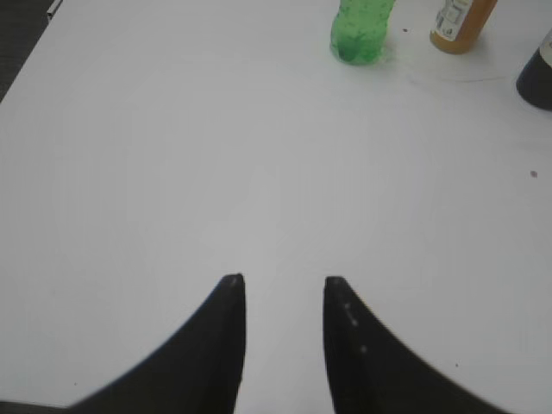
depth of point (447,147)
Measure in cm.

Approximately 44.9 cm.

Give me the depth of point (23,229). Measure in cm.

Approximately 35.7 cm.

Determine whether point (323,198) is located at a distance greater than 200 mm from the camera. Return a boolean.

True

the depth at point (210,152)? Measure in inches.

Approximately 16.6 in.

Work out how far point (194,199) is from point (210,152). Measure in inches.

Approximately 2.3 in.

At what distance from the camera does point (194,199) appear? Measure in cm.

Approximately 38.7 cm.

